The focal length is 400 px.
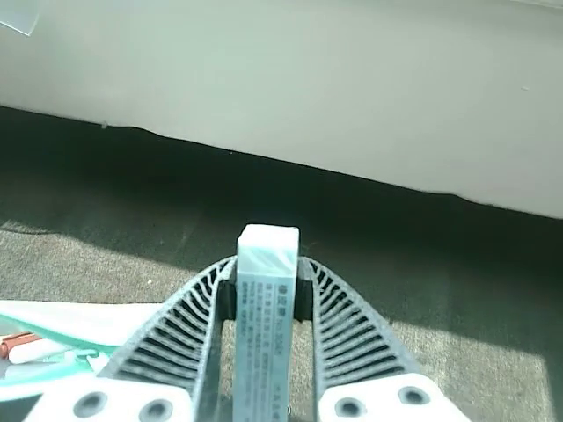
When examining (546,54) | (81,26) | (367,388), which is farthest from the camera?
(81,26)

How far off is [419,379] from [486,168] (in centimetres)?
41.5

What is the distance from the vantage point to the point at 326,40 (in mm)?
366

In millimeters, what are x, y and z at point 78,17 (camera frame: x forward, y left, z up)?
(413, 221, 202)

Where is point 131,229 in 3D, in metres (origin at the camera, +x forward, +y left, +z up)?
(0.445, 0.179, -0.021)

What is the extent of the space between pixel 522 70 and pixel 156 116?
406 millimetres

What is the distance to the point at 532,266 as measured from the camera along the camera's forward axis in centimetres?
42.6

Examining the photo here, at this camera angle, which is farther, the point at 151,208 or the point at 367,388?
the point at 151,208

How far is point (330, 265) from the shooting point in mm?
424

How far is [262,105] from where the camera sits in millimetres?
446

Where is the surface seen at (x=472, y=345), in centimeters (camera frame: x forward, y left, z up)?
(37.7, -17.2, -12.7)

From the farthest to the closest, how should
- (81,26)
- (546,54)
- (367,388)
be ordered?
1. (81,26)
2. (546,54)
3. (367,388)

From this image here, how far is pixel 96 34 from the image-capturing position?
42.7 centimetres

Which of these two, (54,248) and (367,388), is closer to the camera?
(367,388)

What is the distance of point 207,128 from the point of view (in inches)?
19.60

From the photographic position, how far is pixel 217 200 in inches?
18.51

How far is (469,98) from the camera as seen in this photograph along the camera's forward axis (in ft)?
1.249

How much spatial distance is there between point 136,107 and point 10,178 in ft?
0.570

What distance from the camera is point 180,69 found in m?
0.437

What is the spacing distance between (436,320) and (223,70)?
0.336m

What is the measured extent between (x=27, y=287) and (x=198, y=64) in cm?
28.9

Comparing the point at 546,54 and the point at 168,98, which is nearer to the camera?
the point at 546,54

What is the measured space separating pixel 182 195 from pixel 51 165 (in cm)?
17.6
